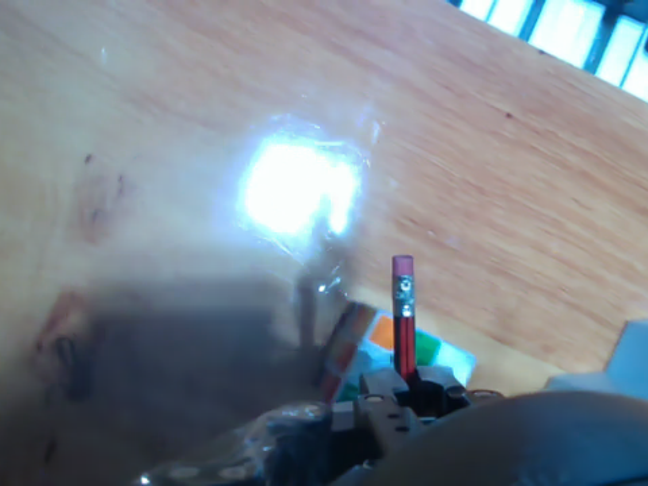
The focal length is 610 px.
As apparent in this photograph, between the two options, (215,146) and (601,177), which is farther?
(601,177)

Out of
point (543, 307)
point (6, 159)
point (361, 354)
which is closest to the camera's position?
point (361, 354)

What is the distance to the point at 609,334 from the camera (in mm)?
367

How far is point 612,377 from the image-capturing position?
0.354m

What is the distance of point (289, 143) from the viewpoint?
337mm

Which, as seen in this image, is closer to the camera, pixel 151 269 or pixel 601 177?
pixel 151 269

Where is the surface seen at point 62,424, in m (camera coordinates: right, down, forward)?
(-0.139, 0.096, 0.320)

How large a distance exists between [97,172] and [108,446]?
0.481 ft

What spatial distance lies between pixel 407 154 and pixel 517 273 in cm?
9.4

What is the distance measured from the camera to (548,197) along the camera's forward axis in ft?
1.181

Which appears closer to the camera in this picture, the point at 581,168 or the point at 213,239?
the point at 213,239

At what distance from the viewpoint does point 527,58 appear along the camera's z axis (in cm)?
35.7

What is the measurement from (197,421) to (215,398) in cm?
1.5

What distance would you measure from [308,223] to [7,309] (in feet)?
0.542

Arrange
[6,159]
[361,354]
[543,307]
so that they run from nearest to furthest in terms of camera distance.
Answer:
[361,354], [6,159], [543,307]

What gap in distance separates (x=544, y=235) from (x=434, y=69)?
0.377 ft

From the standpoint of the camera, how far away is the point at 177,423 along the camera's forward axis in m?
0.329

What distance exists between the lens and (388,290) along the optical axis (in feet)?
1.136

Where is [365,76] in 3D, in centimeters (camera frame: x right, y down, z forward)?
(2.3, -9.3, 34.3)

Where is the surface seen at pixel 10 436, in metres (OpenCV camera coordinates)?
(-0.165, 0.102, 0.316)

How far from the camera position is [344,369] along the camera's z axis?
29.1 cm

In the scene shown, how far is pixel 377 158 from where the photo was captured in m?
0.344

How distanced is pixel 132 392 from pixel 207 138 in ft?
0.468
